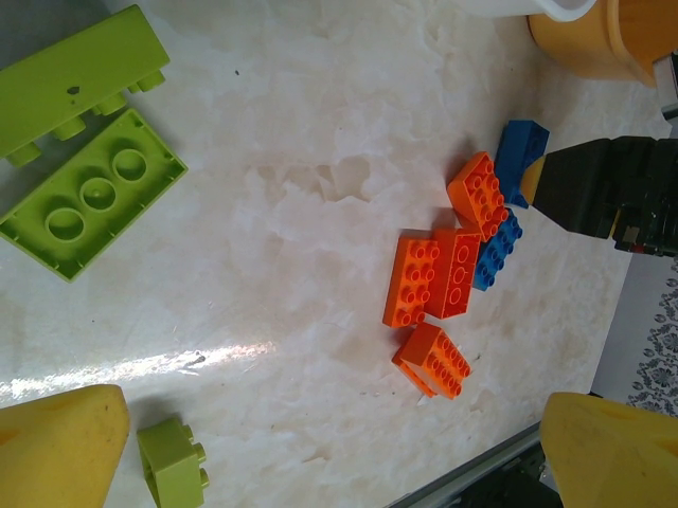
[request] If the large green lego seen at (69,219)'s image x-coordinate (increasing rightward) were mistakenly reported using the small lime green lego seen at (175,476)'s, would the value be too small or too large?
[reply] too large
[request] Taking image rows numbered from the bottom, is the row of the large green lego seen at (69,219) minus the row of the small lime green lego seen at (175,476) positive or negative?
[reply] positive
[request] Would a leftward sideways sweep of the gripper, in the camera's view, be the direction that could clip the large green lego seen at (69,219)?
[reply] yes
